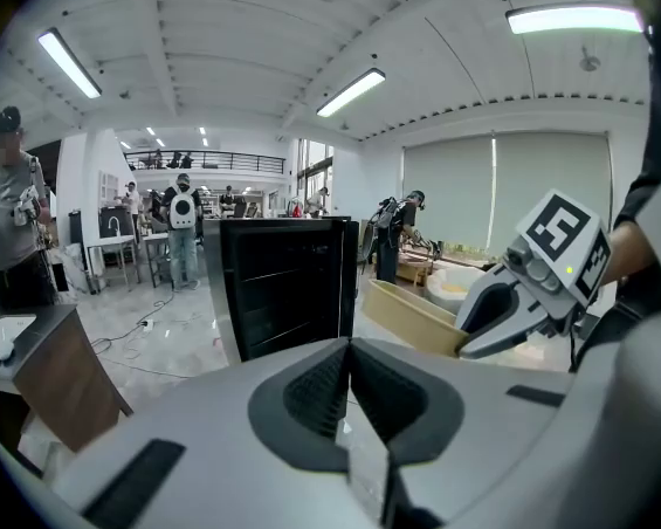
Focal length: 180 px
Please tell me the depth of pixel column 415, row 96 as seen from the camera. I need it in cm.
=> It's roughly 177.7 cm from the lens.
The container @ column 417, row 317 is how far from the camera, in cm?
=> The container @ column 417, row 317 sits about 19.1 cm away.
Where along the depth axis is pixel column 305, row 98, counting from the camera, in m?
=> I'd estimate 1.962 m.
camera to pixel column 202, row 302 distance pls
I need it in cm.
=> Maybe 196.0 cm.
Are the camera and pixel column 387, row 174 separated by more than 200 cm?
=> Yes.
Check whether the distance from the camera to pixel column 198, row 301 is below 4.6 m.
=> Yes.
